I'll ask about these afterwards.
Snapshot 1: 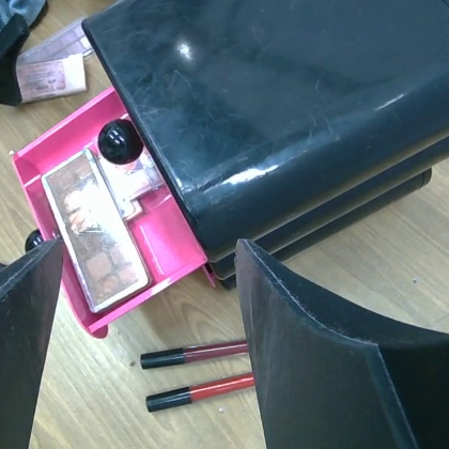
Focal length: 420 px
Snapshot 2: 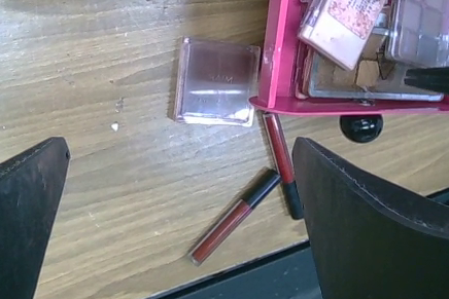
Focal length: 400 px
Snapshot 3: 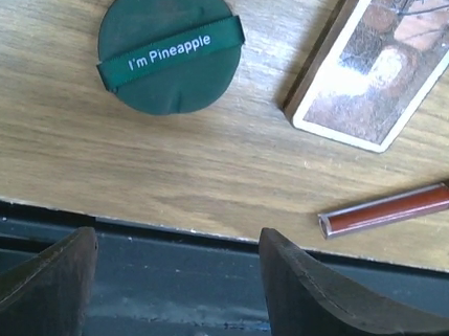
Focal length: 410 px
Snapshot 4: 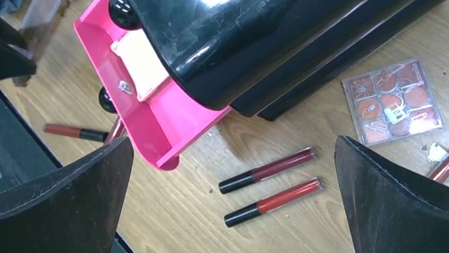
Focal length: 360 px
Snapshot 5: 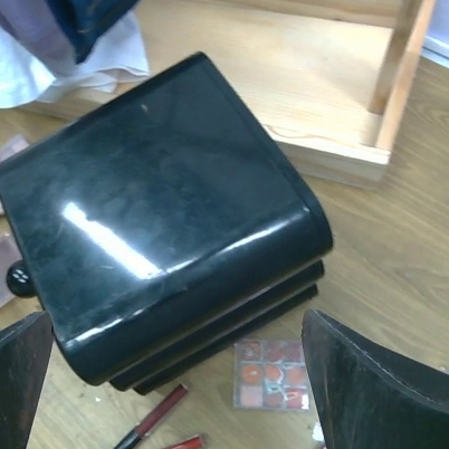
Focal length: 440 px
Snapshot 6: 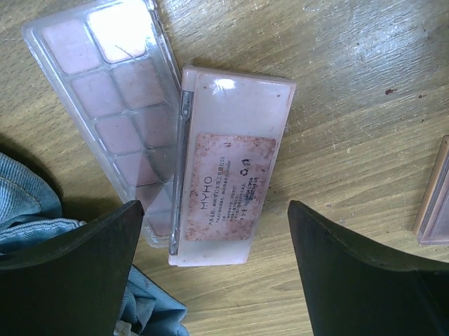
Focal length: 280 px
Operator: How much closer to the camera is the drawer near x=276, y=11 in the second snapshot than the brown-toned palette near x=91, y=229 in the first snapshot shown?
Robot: 8.4 centimetres.
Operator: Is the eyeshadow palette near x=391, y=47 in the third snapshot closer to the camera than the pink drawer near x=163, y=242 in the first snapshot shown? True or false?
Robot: True.
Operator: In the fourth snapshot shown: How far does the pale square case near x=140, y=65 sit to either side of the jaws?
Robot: Left: 9.2 centimetres.
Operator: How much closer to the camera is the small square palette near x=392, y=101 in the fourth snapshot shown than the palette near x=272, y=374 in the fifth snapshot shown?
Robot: 9.6 centimetres.
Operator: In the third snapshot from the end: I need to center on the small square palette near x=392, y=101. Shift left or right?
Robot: Right.
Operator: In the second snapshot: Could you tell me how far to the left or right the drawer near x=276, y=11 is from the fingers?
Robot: Right: 5.6 centimetres.
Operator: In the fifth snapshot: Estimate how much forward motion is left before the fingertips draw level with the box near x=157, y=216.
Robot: Around 13.1 centimetres.
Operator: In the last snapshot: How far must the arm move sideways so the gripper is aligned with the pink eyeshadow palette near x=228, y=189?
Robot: Right: 0.7 centimetres.
